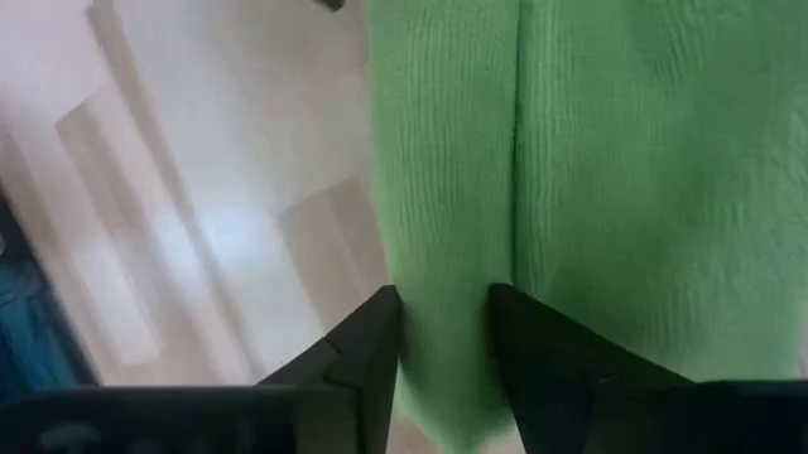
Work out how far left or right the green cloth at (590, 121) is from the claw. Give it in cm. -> right: 3.3
